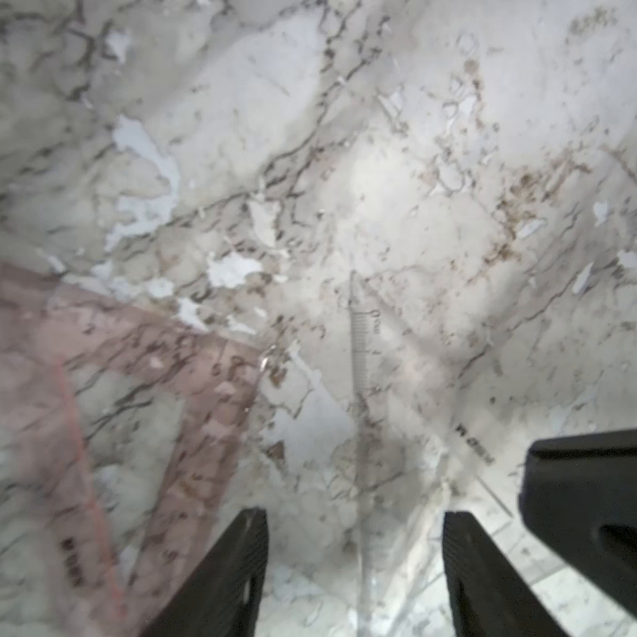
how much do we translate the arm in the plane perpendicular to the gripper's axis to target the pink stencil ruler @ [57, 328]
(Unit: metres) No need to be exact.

left by 0.07 m, then up by 0.05 m

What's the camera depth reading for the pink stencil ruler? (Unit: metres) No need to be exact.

0.09 m

